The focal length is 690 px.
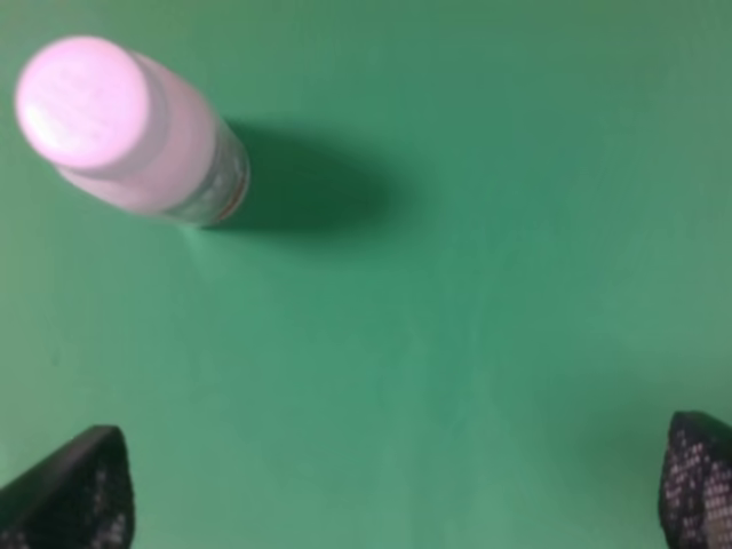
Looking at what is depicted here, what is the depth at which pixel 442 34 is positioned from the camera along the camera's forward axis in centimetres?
35.2

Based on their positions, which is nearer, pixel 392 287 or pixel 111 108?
pixel 111 108

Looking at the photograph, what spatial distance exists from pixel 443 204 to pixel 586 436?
5.44 inches

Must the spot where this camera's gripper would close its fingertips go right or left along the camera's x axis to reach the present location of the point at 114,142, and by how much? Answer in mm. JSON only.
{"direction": "left", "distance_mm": 76}

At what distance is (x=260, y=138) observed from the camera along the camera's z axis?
35.2 centimetres

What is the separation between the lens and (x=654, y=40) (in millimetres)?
352

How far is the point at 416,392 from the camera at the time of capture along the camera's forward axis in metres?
0.352

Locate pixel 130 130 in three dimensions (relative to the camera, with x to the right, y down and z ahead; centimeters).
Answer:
(-6.7, -4.2, 19.9)

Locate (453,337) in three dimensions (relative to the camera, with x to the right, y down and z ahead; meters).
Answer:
(0.046, 0.030, 0.352)

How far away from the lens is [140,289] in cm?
35.2

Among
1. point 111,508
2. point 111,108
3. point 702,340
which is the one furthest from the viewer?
point 702,340

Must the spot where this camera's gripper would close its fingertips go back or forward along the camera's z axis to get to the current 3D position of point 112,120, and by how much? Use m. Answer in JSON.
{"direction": "forward", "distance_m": 0.078}

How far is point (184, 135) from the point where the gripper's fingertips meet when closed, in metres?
0.143

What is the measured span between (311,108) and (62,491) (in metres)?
0.282

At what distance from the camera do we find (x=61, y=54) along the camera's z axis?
0.196 metres

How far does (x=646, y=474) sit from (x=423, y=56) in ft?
0.786

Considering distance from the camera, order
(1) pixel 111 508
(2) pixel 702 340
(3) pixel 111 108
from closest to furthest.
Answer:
(1) pixel 111 508 < (3) pixel 111 108 < (2) pixel 702 340

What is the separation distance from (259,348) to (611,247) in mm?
186

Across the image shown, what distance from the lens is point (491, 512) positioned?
1.153ft

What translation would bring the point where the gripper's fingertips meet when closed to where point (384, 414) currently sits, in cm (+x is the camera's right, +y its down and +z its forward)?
(0.6, 3.8, 23.2)

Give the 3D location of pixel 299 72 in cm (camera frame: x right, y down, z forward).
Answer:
(-3.3, -10.5, 35.2)

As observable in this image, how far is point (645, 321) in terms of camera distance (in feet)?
1.153

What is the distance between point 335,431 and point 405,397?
0.130 feet

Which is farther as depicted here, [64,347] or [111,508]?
[64,347]

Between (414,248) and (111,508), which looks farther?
(414,248)

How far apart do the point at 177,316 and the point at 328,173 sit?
0.106 meters

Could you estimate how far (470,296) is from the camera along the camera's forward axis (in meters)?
0.352
